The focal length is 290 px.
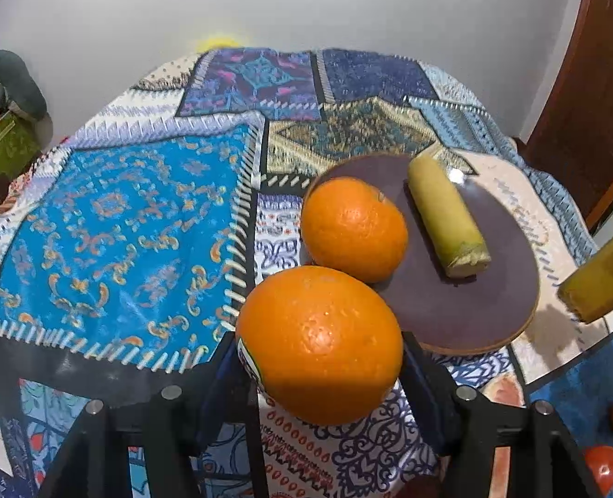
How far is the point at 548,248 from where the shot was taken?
0.705ft

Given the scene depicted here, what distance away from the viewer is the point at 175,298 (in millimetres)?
166

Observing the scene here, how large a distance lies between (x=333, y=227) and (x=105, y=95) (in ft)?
4.495

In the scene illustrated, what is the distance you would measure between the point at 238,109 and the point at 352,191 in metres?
0.251

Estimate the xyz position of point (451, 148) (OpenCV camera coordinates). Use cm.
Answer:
(19.1, -13.6, 32.7)

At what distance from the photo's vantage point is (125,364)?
135mm

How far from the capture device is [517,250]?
0.191 m

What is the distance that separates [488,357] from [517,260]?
91 millimetres

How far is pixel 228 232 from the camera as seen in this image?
0.608 feet

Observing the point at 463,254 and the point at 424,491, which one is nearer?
the point at 424,491

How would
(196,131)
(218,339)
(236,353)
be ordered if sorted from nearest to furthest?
(236,353) → (218,339) → (196,131)

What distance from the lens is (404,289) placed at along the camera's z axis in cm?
17.5

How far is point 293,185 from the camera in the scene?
0.815 feet

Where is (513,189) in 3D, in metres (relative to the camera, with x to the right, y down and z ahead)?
(0.241, -0.074, 0.264)

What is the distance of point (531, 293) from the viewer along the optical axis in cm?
16.0

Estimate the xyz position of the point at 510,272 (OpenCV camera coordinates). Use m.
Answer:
(0.160, 0.017, 0.182)

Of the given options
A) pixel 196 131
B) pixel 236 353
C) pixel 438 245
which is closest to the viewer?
pixel 236 353

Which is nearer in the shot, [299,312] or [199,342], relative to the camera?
[299,312]

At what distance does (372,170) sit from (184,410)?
0.741 feet

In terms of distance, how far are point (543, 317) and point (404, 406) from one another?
0.146 metres

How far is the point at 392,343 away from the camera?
0.295 feet

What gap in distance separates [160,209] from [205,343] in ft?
0.405

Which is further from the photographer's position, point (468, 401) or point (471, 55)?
point (471, 55)
